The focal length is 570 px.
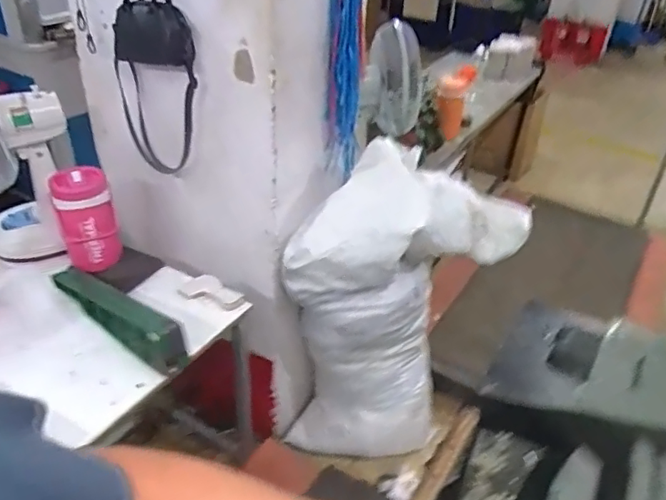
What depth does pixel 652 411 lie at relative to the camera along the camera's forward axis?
2.684 feet

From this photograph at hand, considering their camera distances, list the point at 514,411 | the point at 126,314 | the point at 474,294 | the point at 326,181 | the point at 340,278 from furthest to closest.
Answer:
the point at 474,294, the point at 326,181, the point at 340,278, the point at 126,314, the point at 514,411

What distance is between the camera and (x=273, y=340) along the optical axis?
1.734m

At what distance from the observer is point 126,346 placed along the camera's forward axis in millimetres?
1246

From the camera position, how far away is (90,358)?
1240 mm

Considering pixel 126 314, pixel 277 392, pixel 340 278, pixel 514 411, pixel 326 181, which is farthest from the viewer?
pixel 277 392

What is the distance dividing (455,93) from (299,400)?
131.2 centimetres

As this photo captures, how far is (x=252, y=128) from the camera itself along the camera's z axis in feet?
4.608

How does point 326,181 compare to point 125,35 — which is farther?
point 326,181

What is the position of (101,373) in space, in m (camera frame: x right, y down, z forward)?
(-0.491, 0.262, 1.208)

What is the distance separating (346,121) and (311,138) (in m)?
0.130

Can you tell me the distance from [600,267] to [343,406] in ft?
3.964

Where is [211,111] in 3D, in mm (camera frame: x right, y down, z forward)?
(-316, -363, 1487)

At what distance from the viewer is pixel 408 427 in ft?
6.186

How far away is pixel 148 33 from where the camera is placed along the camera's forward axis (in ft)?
4.365

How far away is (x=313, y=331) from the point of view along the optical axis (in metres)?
1.654

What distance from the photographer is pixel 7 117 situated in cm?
142.8

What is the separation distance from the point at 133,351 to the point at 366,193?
63.8cm

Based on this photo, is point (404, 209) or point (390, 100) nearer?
point (404, 209)

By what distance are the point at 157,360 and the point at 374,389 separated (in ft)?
2.727

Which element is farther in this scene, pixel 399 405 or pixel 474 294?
pixel 474 294

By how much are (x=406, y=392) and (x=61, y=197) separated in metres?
1.184

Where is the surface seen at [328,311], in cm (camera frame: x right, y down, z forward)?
(-1.3, 16.7, 154.1)
